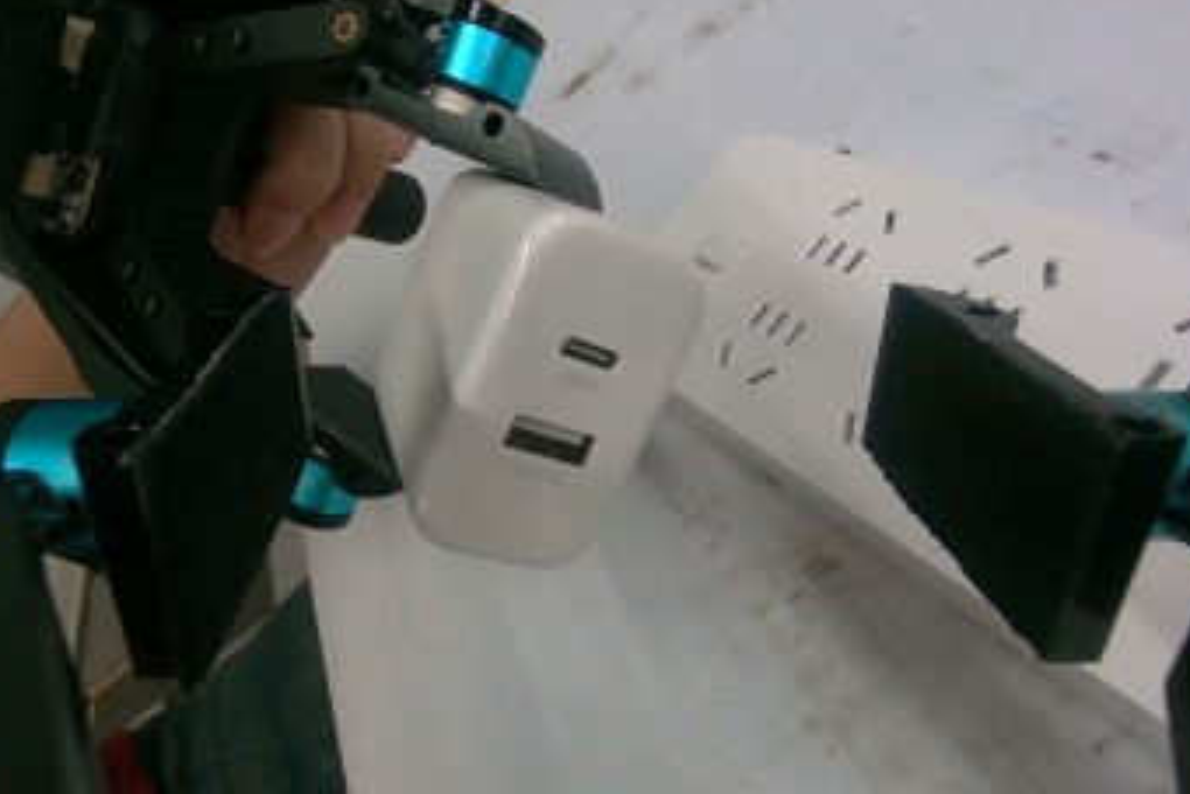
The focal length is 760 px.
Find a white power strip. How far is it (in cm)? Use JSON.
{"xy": [810, 225], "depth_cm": 21.6}
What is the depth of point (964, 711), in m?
0.162
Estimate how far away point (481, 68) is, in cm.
12.9
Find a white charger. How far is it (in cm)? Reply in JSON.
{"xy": [551, 313], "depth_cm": 10.5}
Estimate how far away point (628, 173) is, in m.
0.326
